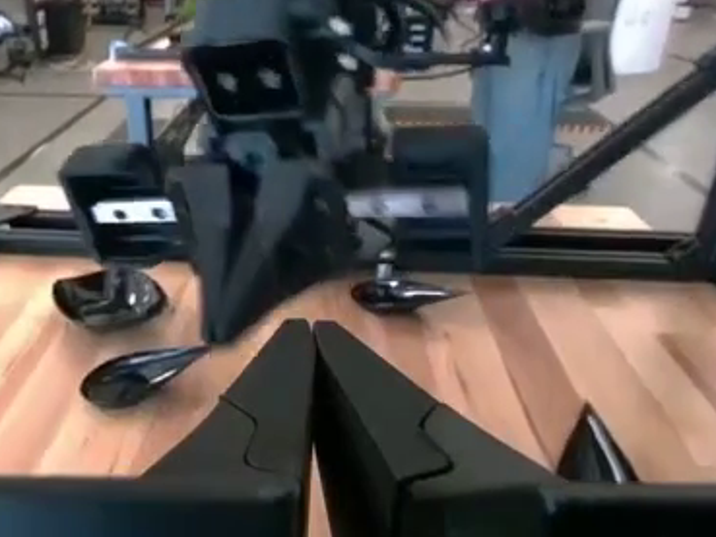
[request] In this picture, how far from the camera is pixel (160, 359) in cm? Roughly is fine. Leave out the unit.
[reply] 46
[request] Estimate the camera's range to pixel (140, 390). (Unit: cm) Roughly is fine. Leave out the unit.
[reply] 44
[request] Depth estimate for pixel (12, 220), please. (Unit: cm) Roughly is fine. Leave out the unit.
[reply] 65
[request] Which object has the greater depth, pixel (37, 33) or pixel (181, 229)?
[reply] pixel (37, 33)
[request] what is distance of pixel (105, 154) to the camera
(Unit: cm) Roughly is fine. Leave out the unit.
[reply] 27
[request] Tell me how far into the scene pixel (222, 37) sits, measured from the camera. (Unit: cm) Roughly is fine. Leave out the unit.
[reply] 24
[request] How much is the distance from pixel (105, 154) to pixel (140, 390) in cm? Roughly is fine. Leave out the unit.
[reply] 23
